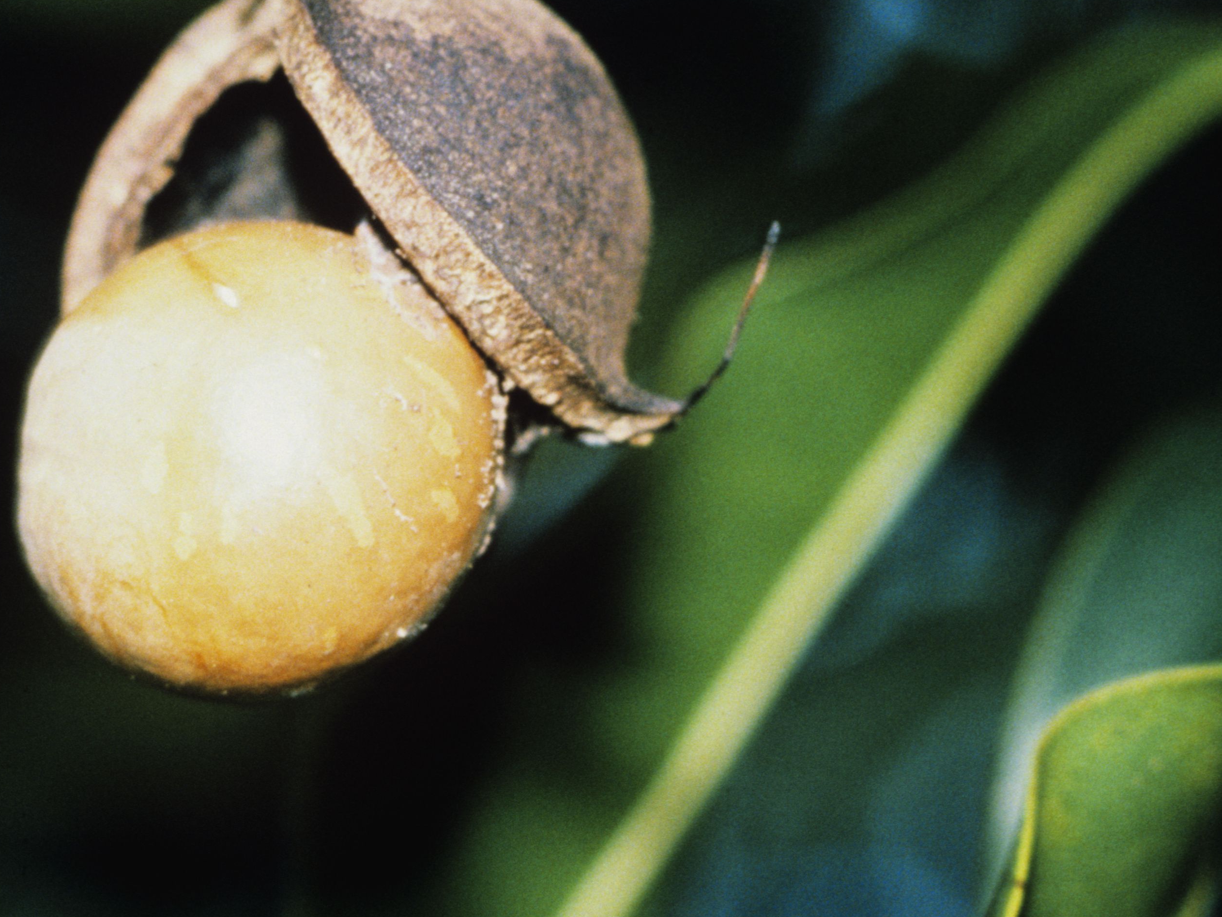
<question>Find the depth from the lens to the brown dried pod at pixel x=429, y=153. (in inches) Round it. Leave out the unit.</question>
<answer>4</answer>
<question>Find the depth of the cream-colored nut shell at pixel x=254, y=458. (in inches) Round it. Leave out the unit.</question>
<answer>4</answer>
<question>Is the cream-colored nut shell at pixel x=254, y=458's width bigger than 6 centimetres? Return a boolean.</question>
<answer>False</answer>
